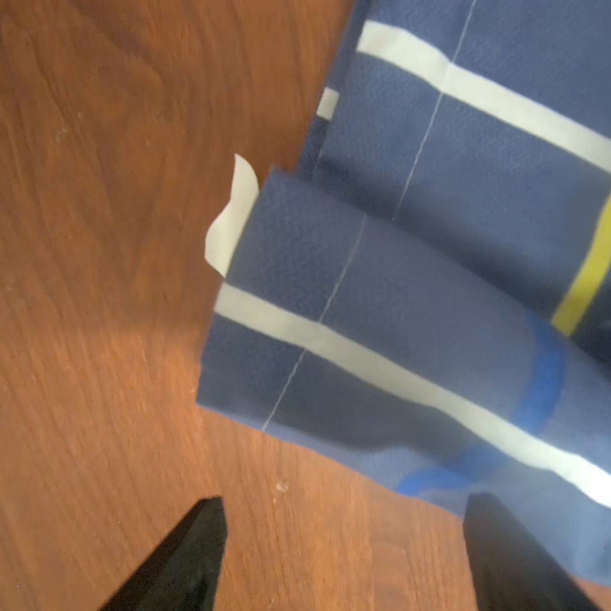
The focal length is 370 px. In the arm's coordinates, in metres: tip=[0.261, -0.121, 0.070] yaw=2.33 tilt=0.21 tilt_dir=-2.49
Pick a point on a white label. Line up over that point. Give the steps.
White label: at (232, 215)
Spot straight below the gripper: (348, 379)
Gap right in the image ≈ -0.042 m
Gap up in the image ≈ 0.063 m
Image right, in the arm's axes = (cos(yaw), sin(yaw)) = (cos(2.33), sin(2.33)) = (-0.688, 0.725)
Image up, in the arm's axes = (-sin(yaw), cos(yaw)) = (-0.725, -0.688)
Move = gap right × image right + gap up × image up = -0.042 × (-0.688, 0.725) + 0.063 × (-0.725, -0.688) = (-0.017, -0.074) m
Goal = tip + move = (0.261, -0.121) + (-0.017, -0.074) = (0.244, -0.195) m
Distance to move = √((-0.017)² + (-0.074)²) = 0.076 m
Lined up before the move (within 0.02 m)? 0.076 ≥ 0.02, so no
